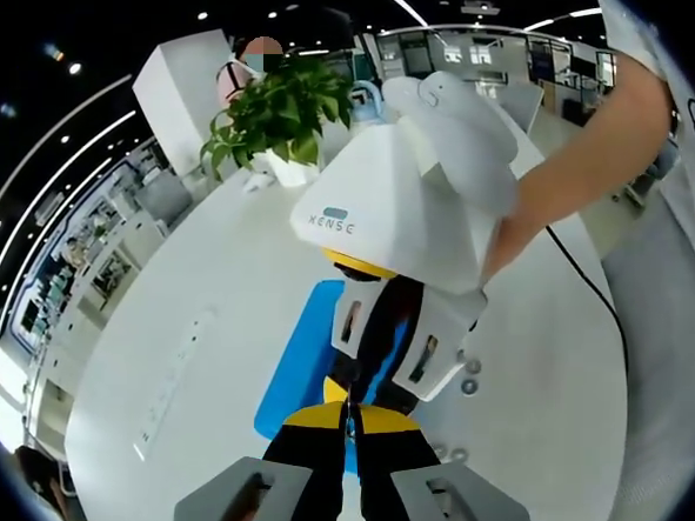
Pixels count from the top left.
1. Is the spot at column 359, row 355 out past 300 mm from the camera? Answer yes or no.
No
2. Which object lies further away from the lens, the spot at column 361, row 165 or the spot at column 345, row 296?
The spot at column 345, row 296
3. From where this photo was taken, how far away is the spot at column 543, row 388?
Approx. 154 mm
